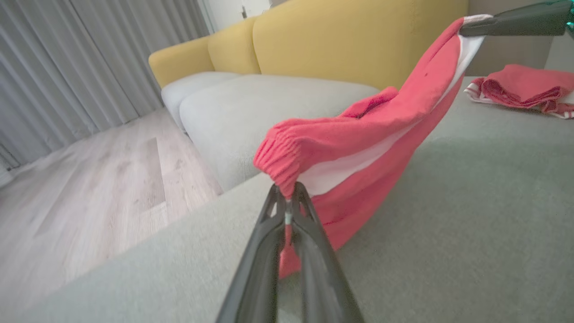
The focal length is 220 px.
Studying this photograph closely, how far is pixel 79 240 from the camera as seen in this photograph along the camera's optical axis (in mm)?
966

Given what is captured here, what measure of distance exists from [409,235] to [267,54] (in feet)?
4.492

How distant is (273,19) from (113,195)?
1331 mm

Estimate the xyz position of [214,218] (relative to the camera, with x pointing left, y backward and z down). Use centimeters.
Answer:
(10.2, -30.9, 6.6)

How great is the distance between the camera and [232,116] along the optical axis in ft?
2.360

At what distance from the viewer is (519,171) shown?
0.774 feet

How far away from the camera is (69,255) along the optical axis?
899mm

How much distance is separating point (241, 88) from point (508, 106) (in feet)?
3.034

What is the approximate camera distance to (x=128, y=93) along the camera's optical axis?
276.9 cm

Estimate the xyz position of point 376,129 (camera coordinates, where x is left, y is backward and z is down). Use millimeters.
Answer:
(-53, -131, -25)

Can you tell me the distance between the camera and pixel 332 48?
0.855m

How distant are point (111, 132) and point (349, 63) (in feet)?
9.570

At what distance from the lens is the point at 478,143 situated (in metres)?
0.290

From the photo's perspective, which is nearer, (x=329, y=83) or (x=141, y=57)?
(x=329, y=83)

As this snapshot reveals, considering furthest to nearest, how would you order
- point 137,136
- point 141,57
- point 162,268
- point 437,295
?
point 141,57
point 137,136
point 162,268
point 437,295

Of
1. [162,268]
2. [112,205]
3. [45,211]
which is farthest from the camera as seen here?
[45,211]

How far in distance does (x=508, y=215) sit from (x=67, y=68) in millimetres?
3707

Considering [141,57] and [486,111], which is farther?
[141,57]

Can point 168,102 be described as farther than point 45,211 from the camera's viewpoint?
Yes

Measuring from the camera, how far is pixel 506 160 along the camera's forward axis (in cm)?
25.3

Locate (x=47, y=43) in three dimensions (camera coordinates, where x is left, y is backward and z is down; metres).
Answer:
(2.624, -2.212, -1.405)

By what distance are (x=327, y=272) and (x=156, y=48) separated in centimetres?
355.0

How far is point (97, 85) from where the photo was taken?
2565mm
